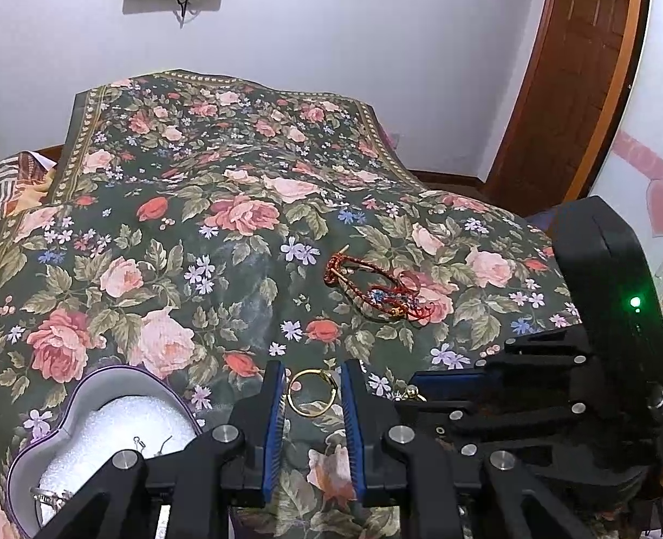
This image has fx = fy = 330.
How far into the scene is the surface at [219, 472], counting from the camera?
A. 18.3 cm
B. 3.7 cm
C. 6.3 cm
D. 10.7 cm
C
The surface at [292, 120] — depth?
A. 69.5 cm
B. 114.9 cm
A
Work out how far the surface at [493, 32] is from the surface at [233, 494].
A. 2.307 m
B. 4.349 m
A
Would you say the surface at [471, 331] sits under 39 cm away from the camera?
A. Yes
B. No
A
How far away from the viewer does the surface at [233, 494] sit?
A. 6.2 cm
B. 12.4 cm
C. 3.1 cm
A
